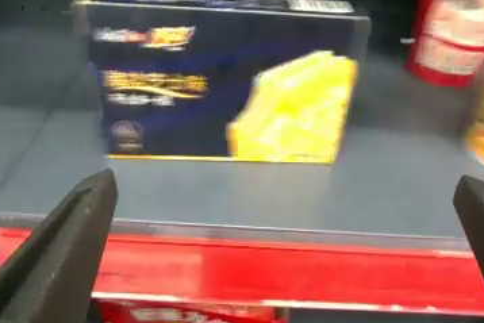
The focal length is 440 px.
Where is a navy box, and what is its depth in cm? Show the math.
Location: (227, 66)
Endpoints: (97, 71), (355, 80)
Apparent size = √((355 − 97)² + (80 − 71)²) = 258 px
Physical size ≈ 15.5 cm
Distance from the camera = focal length × physical size / apparent size = 440 × 15.5 / 258 = 26.4 cm
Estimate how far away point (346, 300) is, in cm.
26.9
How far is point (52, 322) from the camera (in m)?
0.08
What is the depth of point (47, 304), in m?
0.08
